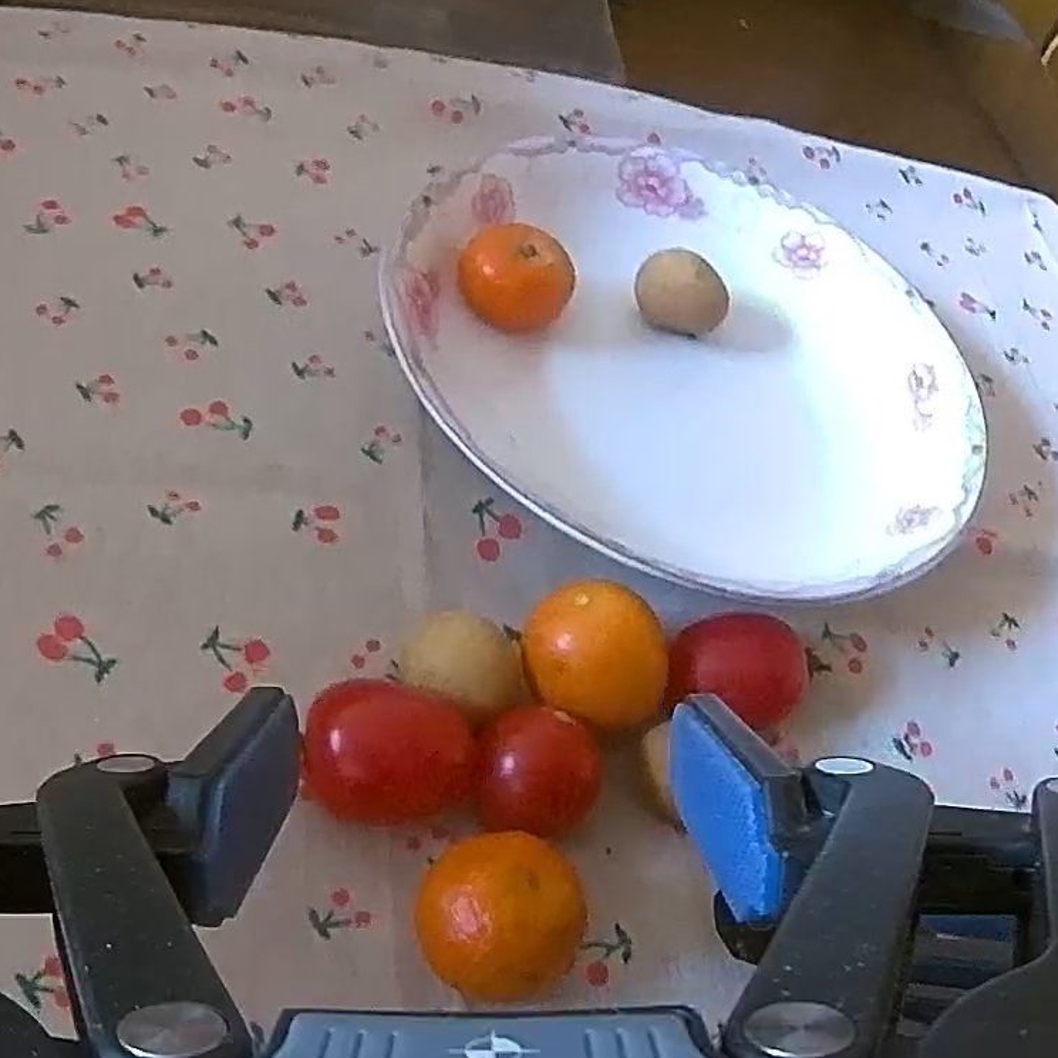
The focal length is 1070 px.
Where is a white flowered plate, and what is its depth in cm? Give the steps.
Pixel: (807, 450)
Edge pixels: (412, 210), (965, 528)
Span in pixels = √((965 - 412)² + (528 - 210)²) = 638 px
Actual span ≈ 17.9 cm
Distance from the camera = focal length · actual span / span in pixels = 1070 · 17.9 / 638 = 30.0 cm
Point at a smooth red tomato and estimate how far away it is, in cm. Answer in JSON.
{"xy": [538, 777], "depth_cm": 21.2}
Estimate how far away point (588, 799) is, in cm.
21.7
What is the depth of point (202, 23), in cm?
40.0
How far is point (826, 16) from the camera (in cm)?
118.2
